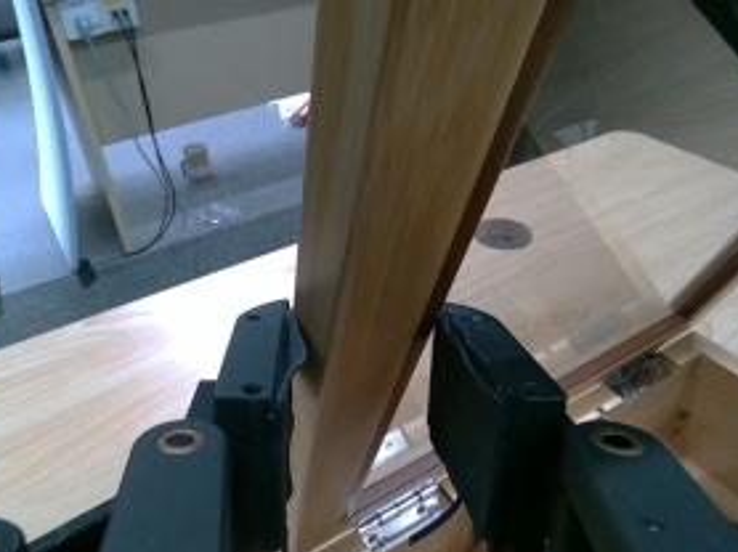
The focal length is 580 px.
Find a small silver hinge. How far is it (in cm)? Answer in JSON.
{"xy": [412, 510], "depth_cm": 22.6}
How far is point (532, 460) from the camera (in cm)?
7.6
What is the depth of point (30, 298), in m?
1.576
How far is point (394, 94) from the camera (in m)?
0.061
